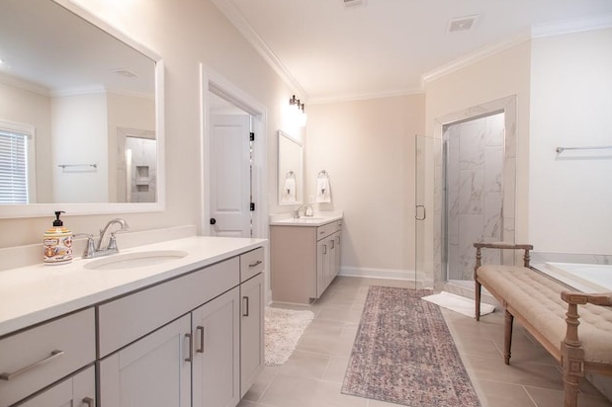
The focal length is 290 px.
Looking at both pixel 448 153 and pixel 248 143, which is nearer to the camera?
pixel 248 143

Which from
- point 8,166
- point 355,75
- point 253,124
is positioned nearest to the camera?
point 8,166

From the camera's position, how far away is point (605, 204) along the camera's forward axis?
8.25ft

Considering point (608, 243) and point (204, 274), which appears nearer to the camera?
point (204, 274)

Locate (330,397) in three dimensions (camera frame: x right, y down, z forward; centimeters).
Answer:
(14, 113, 168)

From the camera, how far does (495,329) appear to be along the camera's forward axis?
2.55 m

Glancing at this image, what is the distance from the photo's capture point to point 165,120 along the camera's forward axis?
67.7 inches

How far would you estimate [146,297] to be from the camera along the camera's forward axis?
0.93 m

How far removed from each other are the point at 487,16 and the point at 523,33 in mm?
499

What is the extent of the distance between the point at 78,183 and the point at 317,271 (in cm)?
230

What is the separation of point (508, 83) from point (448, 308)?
2338 millimetres

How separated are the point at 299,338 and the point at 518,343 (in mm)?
1766

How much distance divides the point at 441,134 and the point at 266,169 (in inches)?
86.8

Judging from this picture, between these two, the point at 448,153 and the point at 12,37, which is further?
the point at 448,153

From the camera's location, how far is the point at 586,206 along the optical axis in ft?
8.39

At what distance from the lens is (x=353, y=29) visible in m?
2.63

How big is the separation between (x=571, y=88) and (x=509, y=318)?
214cm

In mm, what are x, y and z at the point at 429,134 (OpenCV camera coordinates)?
(1588, -882, 3743)

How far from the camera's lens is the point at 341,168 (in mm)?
4333

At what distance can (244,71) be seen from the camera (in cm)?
262

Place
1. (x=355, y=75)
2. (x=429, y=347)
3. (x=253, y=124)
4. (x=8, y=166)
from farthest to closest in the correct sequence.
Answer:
(x=355, y=75) > (x=253, y=124) > (x=429, y=347) > (x=8, y=166)

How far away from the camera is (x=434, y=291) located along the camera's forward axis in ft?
11.5

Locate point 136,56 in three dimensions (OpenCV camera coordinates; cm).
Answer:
(-88, -77, 152)
